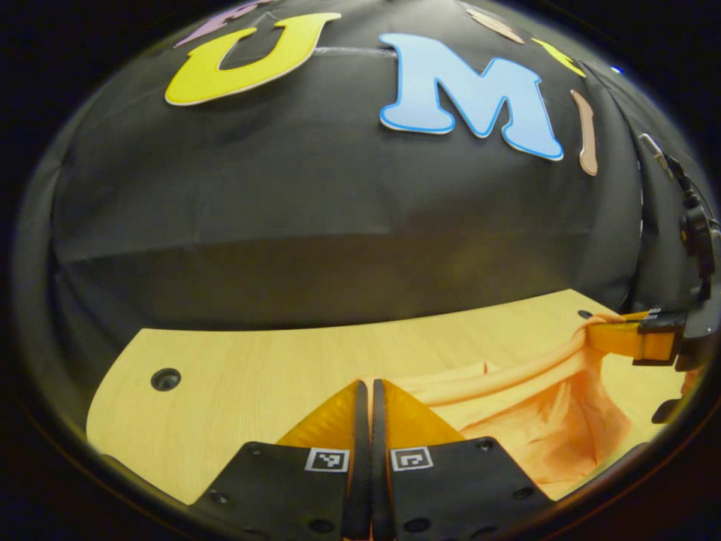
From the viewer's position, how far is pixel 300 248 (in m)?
0.352

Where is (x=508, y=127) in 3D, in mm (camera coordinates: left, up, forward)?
(-287, 324, 324)

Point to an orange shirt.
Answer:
(526, 421)

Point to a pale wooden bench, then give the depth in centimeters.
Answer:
(248, 376), 27.6 centimeters

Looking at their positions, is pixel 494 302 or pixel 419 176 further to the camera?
pixel 494 302

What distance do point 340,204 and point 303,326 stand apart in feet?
0.785

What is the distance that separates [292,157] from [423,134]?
21.2 cm

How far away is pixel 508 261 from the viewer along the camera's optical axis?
44.2 centimetres

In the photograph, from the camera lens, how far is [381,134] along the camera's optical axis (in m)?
0.324

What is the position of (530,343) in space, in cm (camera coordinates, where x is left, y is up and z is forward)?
(-30.9, -15.0, 33.9)

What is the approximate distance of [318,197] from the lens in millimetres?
336

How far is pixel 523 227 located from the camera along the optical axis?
418 millimetres

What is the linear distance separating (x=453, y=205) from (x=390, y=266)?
0.161 m

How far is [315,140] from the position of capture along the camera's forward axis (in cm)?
31.2

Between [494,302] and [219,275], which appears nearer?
[219,275]

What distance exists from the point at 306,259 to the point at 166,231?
0.258 metres

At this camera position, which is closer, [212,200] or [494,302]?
[212,200]

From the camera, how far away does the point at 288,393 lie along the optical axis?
0.256 m

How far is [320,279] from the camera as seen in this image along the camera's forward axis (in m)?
0.375
